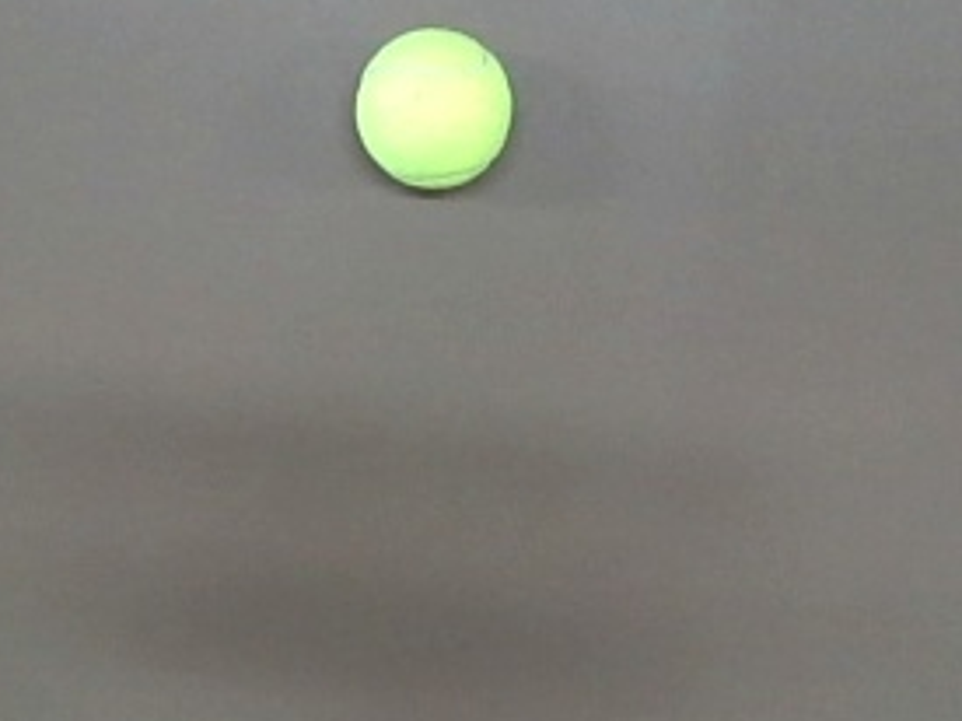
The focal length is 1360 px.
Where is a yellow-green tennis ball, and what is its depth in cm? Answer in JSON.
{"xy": [432, 89], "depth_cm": 55.5}
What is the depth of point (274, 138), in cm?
60.7
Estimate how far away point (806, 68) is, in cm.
59.6
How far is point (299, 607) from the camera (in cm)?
65.3
